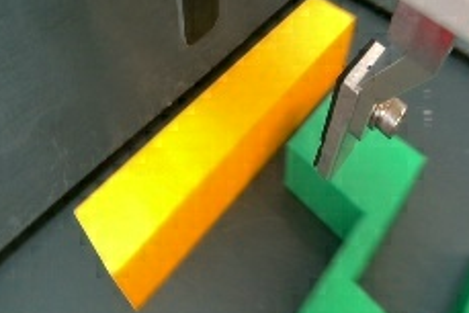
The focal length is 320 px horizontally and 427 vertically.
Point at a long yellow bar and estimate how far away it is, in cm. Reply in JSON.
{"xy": [146, 219], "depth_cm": 15.6}
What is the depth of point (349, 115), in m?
0.11
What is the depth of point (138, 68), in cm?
22.4
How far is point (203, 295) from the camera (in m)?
0.17
